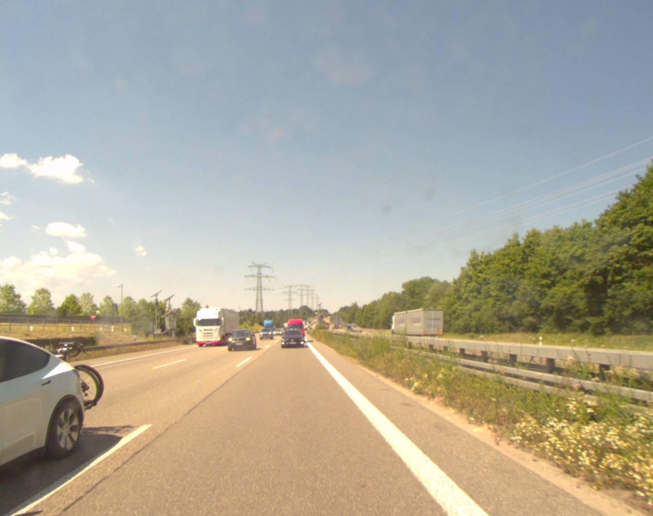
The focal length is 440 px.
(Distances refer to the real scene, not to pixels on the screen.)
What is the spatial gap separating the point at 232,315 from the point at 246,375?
35.2 meters

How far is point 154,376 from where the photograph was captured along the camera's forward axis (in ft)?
51.6

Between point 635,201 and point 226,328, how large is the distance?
3814 centimetres

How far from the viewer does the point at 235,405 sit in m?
9.20

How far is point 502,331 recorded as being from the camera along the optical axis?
59552 millimetres

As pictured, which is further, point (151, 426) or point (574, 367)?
point (151, 426)

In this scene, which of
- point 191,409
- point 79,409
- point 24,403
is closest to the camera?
point 24,403

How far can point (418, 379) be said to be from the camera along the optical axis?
1052 centimetres

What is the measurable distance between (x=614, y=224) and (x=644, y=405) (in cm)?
4223

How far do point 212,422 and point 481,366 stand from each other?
665 cm

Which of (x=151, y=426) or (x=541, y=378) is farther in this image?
(x=541, y=378)

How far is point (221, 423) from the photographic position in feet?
24.4

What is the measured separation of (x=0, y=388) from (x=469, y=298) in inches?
2732

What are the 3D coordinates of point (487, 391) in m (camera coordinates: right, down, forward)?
(3.07, 2.61, 8.47)

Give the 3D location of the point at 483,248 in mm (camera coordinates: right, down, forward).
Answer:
(24201, -772, 72785)

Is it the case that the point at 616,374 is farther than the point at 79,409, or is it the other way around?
the point at 616,374

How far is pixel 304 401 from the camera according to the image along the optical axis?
9.45 metres

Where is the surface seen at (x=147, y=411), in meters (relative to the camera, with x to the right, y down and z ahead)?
(-3.86, 3.28, 8.78)

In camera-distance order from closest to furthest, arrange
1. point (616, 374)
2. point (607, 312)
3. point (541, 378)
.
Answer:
point (616, 374) < point (541, 378) < point (607, 312)

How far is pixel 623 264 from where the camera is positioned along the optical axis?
123ft

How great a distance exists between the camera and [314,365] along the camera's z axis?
18602 mm

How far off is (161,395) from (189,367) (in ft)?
27.7

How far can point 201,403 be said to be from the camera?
31.4 feet
